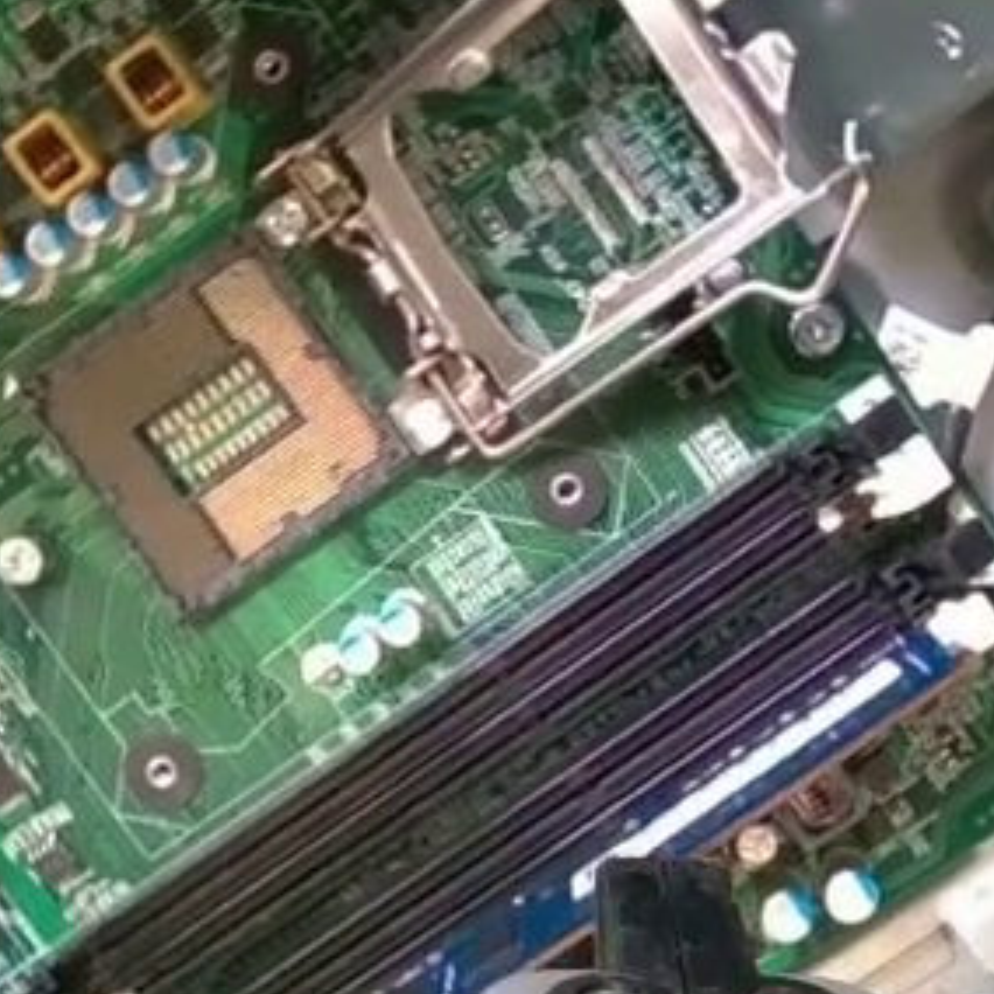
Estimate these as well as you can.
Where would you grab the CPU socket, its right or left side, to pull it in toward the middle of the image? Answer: Right
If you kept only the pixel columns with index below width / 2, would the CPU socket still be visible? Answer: Yes
